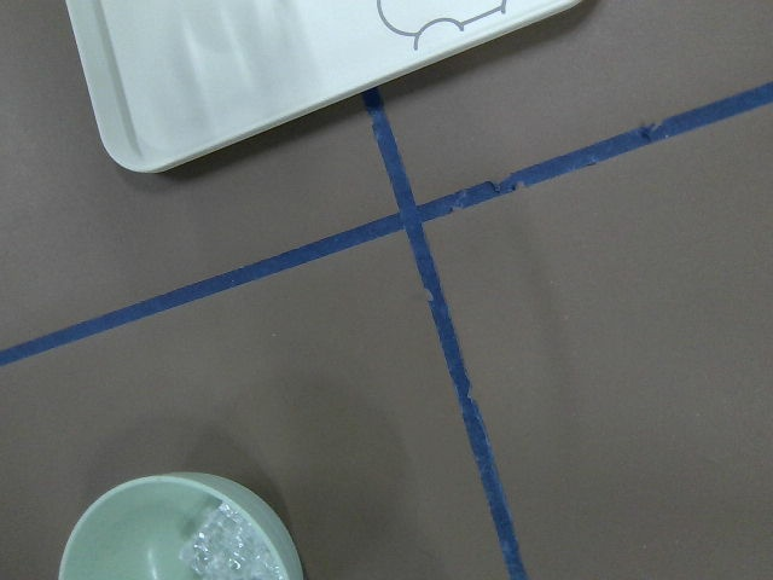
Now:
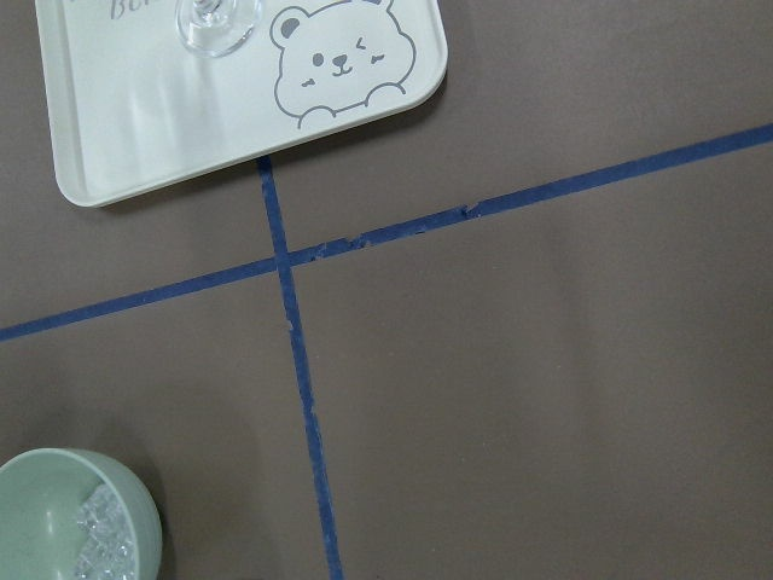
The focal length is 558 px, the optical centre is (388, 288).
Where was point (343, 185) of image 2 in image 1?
[481, 115]
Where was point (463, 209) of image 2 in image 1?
[644, 130]
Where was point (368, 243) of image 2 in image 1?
[522, 184]
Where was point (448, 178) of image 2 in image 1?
[620, 93]
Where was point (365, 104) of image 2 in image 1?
[502, 10]
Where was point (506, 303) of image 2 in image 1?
[711, 242]
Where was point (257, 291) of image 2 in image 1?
[381, 257]
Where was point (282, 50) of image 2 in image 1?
out of view
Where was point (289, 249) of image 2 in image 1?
[417, 201]
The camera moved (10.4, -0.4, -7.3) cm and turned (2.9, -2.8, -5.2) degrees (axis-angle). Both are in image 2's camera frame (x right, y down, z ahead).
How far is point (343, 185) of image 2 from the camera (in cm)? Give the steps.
Same point in image 1: (481, 115)
Lens distortion: small
Corrected for the turn = (481, 115) rotated by (-2.9, 2.8, 5.2) degrees = (522, 154)
Disparity in x = 522 - 343 = 179 px
Pixels from centre = 522 - 388 = 134 px
Depth = (focal length * move right - pixels from centre * move ahead) / disparity = (558 * 10.4 - 134 * (-7.3)) / 179 = (5803.2 - (-978.2)) / 179 = 6781.4 / 179 = 37.9 cm
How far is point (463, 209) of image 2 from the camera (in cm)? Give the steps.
Same point in image 1: (644, 130)
Lens distortion: small
Corrected for the turn = (644, 130) rotated by (-2.9, 2.8, 5.2) degrees = (687, 182)
Disparity in x = 687 - 463 = 224 px
Pixels from centre = 687 - 388 = 299 px
Depth = (focal length * move right - pixels from centre * move ahead) / disparity = (558 * 10.4 - 299 * (-7.3)) / 224 = (5803.2 - (-2182.7)) / 224 = 7985.9 / 224 = 35.7 cm
